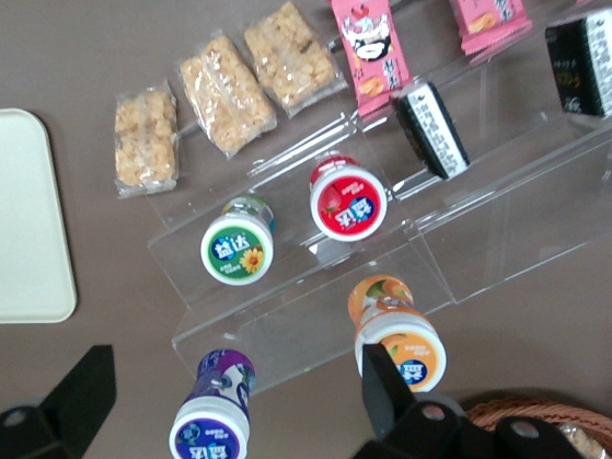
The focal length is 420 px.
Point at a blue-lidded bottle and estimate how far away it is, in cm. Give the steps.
Location: (212, 415)
Edges: (181, 405), (249, 411)
Apparent size = sqrt((249 - 181)^2 + (411 - 405)^2) = 68 px
Physical size: about 4.9 cm
Depth = focal length * physical size / apparent size = 420 * 4.9 / 68 = 30.3 cm
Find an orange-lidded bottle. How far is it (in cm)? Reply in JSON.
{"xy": [400, 334], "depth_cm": 26.2}
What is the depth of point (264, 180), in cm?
47.6
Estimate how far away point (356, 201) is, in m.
0.306
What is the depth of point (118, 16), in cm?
45.4
